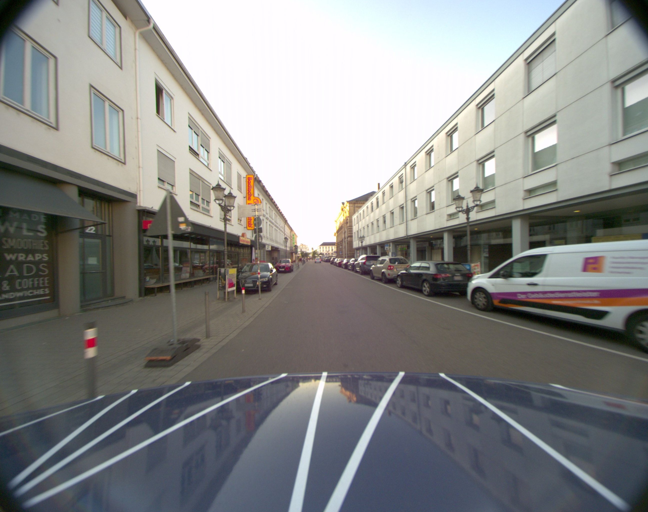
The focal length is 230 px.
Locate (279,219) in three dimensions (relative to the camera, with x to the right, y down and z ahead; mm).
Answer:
(-9630, -8142, 47600)

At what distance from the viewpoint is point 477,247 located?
742 inches

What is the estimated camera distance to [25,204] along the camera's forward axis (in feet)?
17.0

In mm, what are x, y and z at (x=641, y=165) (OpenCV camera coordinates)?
(10173, -2981, 7329)

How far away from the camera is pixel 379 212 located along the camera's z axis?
34607 millimetres

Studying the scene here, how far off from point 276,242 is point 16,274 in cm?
3729

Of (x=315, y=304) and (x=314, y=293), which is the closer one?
(x=315, y=304)

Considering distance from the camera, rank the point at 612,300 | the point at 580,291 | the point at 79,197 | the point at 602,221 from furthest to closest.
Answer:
the point at 602,221
the point at 79,197
the point at 580,291
the point at 612,300

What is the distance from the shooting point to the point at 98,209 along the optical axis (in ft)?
27.8

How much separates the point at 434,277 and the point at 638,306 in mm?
5031

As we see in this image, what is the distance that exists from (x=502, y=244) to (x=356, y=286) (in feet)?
38.9

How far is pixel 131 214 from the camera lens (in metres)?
8.84

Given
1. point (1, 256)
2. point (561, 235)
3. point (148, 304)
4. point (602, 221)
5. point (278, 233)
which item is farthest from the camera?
point (278, 233)

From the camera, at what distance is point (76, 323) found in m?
6.28

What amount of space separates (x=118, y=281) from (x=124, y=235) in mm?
1756

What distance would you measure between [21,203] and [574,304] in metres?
11.8

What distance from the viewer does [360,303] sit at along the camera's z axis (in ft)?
27.3

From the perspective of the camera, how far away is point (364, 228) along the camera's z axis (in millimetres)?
45824

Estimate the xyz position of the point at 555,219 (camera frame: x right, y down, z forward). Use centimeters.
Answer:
(1186, -202, 1171)

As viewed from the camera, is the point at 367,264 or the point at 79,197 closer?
the point at 79,197

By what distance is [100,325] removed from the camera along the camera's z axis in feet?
20.2

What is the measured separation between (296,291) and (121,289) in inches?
273

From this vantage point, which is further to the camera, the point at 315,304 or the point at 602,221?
the point at 602,221
